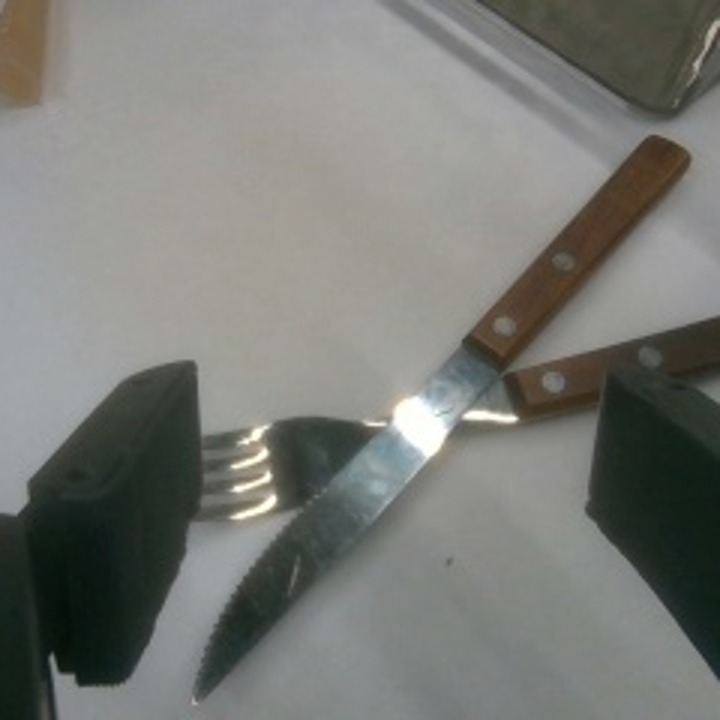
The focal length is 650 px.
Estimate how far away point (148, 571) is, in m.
0.078
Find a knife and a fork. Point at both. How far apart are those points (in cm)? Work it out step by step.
Knife: pixel (313, 541), depth ≈ 15.8 cm
Fork: pixel (271, 463), depth ≈ 17.3 cm
Offset across the image ≈ 2.0 cm
Depth offset = 17.3 − 15.8 = 1.5 cm
Straight-line distance = √(offset across the image² + depth offset²) = √(2.0² + 1.5²) = 2.5 cm
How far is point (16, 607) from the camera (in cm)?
5.6
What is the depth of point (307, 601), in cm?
15.8
